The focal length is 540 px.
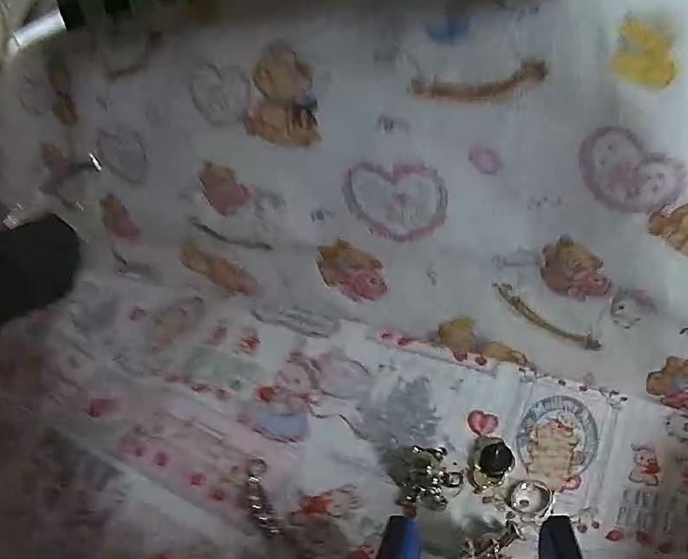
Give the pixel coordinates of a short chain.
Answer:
(270,513)

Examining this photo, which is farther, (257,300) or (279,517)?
(257,300)

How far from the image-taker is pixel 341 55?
14.7cm

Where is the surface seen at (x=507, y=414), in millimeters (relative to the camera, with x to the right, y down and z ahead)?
(56, 46, 173)

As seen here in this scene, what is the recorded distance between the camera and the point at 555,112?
126mm

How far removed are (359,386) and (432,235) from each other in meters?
0.061

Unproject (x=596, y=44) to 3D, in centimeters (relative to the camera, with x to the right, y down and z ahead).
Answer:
(5.4, -5.9, 10.8)

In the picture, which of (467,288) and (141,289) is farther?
(141,289)

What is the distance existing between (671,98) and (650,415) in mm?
112

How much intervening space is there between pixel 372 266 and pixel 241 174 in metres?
0.061

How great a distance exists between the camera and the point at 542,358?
182 mm

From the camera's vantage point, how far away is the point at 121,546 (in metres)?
0.156

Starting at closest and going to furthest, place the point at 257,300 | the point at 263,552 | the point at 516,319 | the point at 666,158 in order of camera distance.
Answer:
the point at 666,158 → the point at 263,552 → the point at 516,319 → the point at 257,300

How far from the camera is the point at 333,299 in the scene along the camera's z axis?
0.219 m

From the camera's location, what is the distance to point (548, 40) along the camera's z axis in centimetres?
11.4

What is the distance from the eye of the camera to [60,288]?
106 millimetres

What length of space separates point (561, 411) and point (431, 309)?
6.1cm

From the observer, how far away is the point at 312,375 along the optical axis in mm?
201
